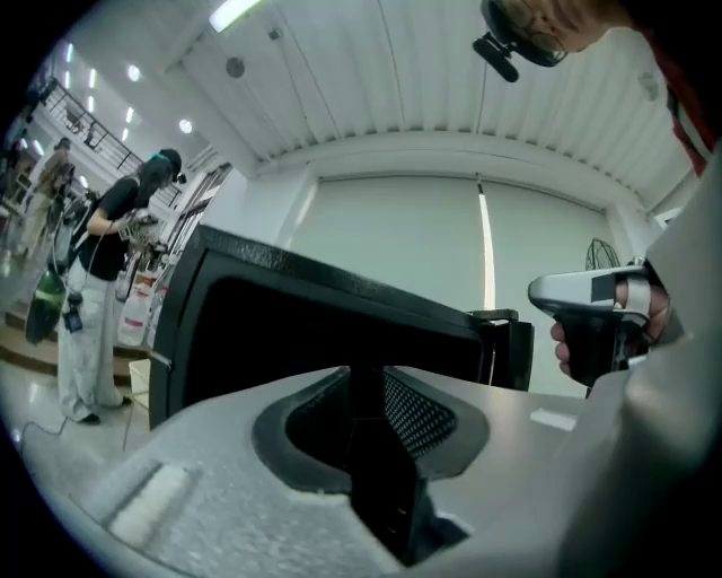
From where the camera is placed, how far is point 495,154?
109.0 centimetres

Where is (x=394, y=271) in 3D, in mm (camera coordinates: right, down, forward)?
(239, -110, 1258)

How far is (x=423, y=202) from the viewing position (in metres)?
1.381

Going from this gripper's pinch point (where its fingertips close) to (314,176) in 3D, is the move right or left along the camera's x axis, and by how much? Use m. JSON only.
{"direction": "left", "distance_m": 0.571}

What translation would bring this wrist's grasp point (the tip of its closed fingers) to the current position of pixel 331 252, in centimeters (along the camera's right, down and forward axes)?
(-28.0, -34.9, 134.1)

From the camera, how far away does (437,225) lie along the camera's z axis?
1285 mm

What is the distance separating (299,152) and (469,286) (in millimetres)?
2349

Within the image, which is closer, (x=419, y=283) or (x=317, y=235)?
(x=419, y=283)

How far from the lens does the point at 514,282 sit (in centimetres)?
100.4

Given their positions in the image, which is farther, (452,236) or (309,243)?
(309,243)

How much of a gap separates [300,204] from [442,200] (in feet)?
4.608

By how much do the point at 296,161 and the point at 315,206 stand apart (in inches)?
28.87

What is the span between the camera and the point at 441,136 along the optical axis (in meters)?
1.224

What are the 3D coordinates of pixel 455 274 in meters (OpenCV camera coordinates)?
(0.669, -0.081, 1.137)

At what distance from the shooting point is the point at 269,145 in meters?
1.695

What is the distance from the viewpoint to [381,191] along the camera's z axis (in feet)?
5.036

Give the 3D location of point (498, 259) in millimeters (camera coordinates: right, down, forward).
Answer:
(1029, -206, 1083)

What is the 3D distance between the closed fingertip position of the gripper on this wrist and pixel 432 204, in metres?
1.583

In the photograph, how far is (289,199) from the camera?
157.9cm

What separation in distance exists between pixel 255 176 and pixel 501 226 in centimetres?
309.5

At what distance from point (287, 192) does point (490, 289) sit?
6.918 feet

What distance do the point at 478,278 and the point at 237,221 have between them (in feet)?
8.504

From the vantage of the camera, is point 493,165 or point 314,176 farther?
point 314,176

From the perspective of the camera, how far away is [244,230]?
1.647 meters
